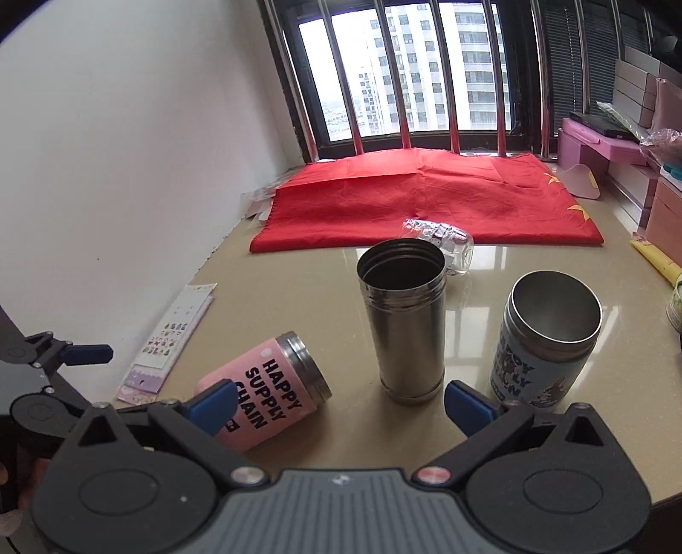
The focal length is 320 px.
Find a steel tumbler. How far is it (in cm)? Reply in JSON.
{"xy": [401, 274], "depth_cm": 24.0}
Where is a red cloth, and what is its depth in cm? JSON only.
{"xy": [358, 200], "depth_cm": 59.4}
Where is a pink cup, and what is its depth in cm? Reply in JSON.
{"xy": [280, 383], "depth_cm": 26.0}
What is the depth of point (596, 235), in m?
0.393
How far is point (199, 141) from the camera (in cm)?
56.5
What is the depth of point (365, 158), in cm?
72.4
